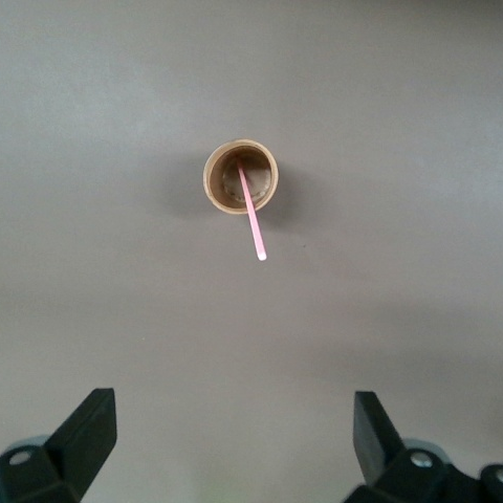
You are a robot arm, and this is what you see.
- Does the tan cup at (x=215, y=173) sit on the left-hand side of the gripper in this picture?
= Yes
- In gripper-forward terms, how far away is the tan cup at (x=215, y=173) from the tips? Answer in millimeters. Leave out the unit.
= 333
